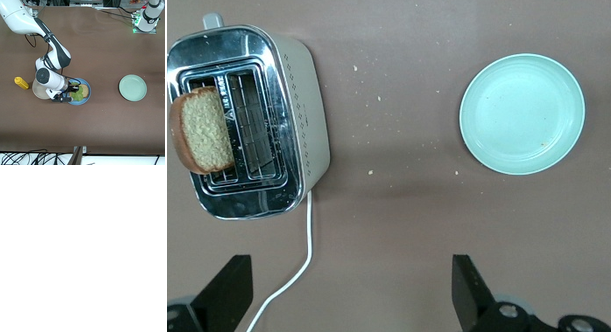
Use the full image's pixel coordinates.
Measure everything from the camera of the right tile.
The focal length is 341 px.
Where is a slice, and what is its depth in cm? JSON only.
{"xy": [201, 130], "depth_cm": 41.1}
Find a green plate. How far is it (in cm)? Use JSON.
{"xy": [522, 113], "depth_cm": 56.4}
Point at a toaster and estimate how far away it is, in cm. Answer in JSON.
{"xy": [247, 121], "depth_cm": 44.5}
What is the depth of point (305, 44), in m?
0.580
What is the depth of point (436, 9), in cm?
55.2
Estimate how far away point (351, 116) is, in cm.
59.5
